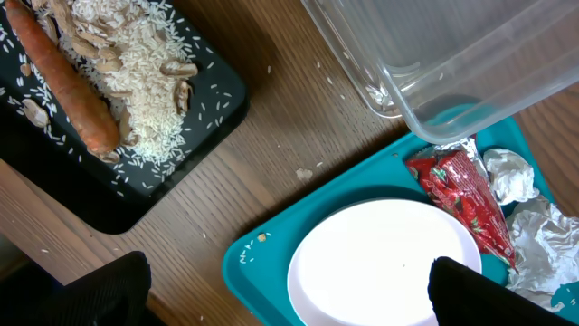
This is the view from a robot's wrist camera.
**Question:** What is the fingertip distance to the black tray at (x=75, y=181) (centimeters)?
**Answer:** 26

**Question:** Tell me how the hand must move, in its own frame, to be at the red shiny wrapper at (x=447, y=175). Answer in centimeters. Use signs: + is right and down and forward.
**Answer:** +13, +4, +14

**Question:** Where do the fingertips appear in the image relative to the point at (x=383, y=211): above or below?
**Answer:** Below.

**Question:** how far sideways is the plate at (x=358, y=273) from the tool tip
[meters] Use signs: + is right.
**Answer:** +0.07

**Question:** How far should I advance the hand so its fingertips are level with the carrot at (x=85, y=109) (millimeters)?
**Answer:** 150

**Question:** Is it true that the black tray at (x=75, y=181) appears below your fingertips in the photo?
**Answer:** No.

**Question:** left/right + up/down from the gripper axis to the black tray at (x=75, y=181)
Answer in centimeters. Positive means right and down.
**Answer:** -20, +6

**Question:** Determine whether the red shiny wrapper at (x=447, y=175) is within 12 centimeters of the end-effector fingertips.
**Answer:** No.

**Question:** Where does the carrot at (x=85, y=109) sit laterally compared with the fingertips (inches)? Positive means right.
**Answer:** -6

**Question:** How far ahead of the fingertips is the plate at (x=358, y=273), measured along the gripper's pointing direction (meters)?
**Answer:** 0.15

